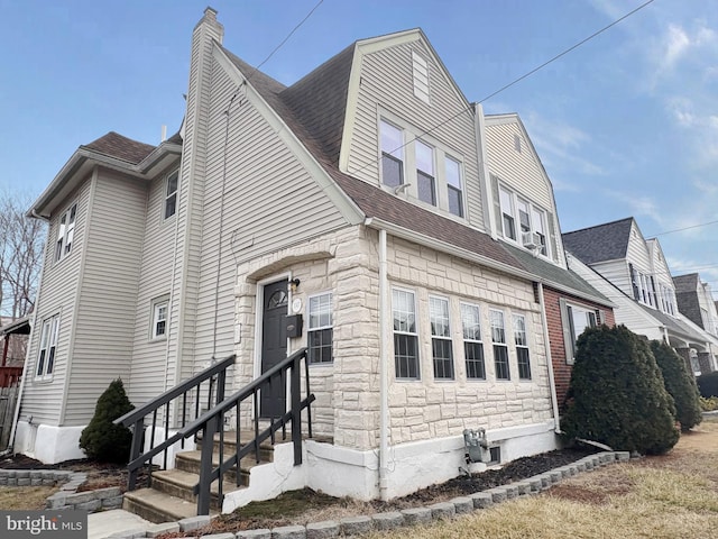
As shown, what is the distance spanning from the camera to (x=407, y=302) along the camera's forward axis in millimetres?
6230

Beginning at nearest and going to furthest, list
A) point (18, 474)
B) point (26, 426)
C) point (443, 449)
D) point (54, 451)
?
point (443, 449), point (18, 474), point (54, 451), point (26, 426)

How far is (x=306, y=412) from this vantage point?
598 cm

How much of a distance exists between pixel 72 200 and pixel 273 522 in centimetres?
1071

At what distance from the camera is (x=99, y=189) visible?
34.1ft

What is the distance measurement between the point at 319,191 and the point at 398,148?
2435 mm

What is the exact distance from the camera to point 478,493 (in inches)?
196

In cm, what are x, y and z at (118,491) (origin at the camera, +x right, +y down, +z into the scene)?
(-303, 279, 561)

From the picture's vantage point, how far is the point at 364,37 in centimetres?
812

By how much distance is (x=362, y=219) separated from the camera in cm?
548

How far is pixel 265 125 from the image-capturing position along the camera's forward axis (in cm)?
750

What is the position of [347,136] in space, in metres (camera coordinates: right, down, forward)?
(-0.18, -2.08, 6.97)

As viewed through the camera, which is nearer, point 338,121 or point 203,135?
point 338,121

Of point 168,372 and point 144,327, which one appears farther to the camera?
point 144,327

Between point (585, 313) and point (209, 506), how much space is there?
1028 centimetres

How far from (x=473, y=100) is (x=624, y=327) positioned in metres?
6.04

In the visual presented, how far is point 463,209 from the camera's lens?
29.9ft

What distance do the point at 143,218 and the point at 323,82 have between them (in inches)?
229

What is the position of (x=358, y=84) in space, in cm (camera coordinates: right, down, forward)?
(-1, -311, 752)

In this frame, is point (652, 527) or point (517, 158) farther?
point (517, 158)

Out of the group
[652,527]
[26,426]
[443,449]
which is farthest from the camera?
[26,426]

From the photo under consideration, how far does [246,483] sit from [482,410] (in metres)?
3.76

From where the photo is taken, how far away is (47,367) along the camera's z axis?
34.6 ft
